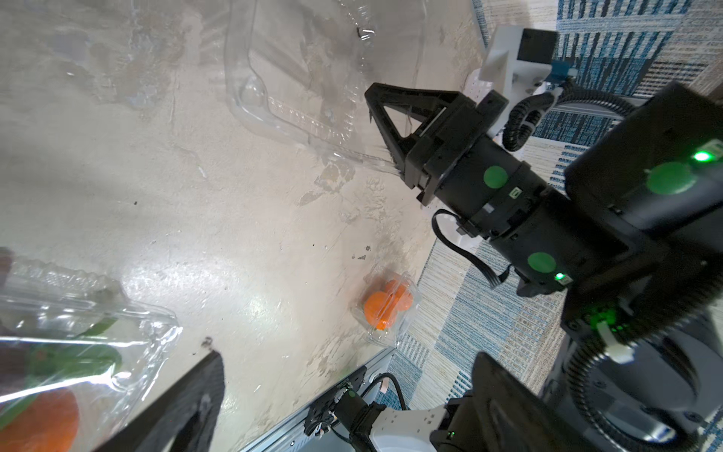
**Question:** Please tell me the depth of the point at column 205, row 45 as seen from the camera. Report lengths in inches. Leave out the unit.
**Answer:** 6.6

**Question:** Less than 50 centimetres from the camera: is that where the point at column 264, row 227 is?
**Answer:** Yes.

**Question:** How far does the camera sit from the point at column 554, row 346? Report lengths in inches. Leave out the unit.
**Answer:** 23.6

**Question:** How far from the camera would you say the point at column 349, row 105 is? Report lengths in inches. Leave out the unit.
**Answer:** 11.1

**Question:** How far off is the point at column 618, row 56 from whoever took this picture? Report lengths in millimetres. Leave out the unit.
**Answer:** 445

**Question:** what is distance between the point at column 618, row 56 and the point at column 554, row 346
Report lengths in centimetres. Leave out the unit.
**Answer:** 57.3

